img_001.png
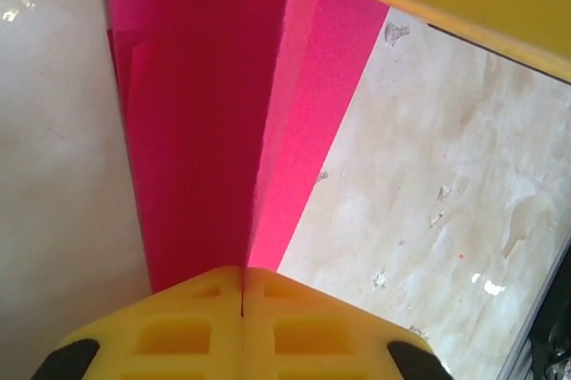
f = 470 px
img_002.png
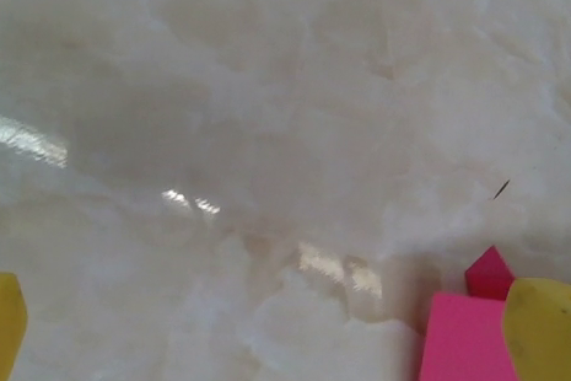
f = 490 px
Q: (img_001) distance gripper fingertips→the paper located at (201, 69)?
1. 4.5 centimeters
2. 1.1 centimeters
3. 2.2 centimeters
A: 1
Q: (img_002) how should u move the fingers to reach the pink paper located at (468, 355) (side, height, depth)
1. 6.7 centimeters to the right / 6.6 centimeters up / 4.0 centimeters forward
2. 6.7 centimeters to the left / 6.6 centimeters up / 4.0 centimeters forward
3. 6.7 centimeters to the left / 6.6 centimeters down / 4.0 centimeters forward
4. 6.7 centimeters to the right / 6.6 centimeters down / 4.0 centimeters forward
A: 4
